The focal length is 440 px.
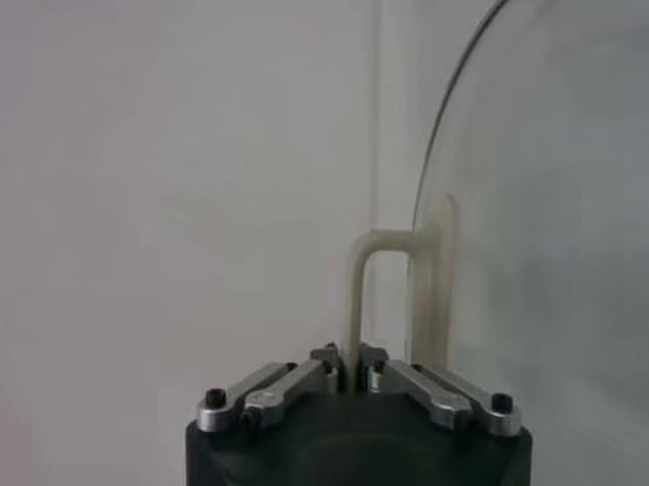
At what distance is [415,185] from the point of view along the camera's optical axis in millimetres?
411

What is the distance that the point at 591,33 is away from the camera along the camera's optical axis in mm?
187

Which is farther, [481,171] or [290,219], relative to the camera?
[290,219]

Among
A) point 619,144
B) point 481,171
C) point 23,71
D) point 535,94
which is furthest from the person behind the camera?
point 23,71

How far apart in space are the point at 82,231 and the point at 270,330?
274mm

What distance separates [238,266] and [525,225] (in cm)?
40.7

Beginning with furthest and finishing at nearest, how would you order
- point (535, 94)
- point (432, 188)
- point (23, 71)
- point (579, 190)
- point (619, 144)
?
point (23, 71)
point (432, 188)
point (535, 94)
point (579, 190)
point (619, 144)

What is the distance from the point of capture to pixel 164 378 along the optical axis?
58.3 centimetres

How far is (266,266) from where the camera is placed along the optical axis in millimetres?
579

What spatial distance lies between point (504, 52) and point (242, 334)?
1.512 ft

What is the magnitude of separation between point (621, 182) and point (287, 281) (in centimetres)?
44.9

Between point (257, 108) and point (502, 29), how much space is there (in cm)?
36.6

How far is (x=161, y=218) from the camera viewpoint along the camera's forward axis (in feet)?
1.85

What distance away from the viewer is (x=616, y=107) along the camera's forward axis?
176 millimetres

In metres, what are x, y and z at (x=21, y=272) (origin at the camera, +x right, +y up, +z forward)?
(-0.388, -0.038, 0.558)

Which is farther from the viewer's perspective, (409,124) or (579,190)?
(409,124)

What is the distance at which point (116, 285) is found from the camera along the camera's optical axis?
1.864ft

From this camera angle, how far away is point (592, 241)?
0.631ft

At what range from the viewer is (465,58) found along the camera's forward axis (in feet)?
0.98

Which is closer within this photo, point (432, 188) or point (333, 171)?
point (432, 188)

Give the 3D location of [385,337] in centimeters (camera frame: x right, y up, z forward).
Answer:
(7.3, -11.2, 51.6)

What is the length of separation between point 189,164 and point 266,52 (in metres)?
0.17

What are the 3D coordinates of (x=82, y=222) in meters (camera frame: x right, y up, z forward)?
(-0.310, 0.026, 0.558)
